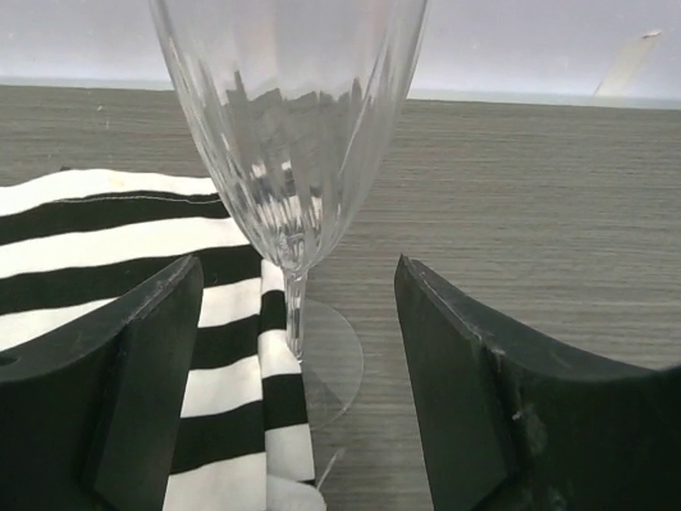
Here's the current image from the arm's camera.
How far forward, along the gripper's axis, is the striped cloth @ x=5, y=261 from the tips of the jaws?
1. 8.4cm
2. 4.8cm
2. 4.8cm

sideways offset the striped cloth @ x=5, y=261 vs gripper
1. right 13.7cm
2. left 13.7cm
2. left 13.7cm

